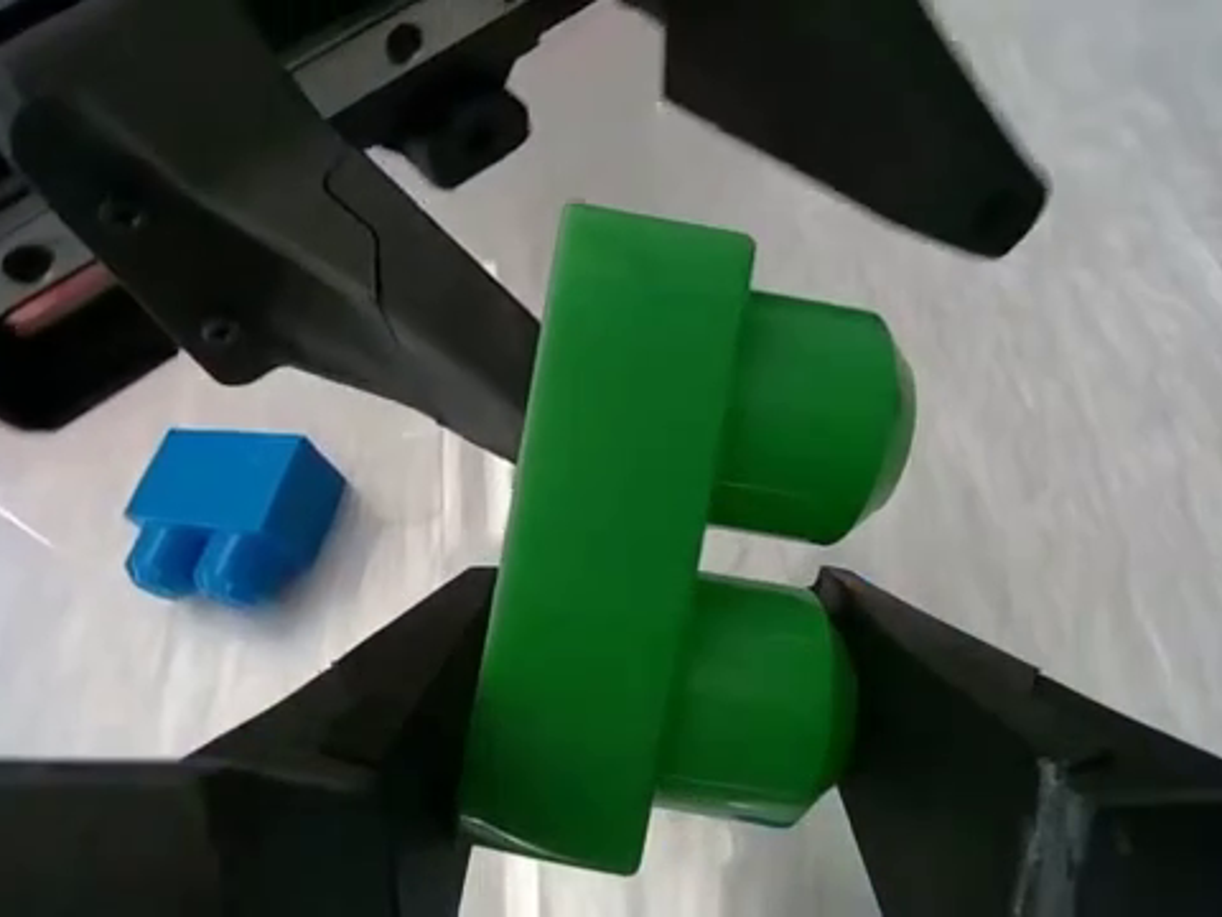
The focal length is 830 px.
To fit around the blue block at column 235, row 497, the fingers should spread 0.07 metres.
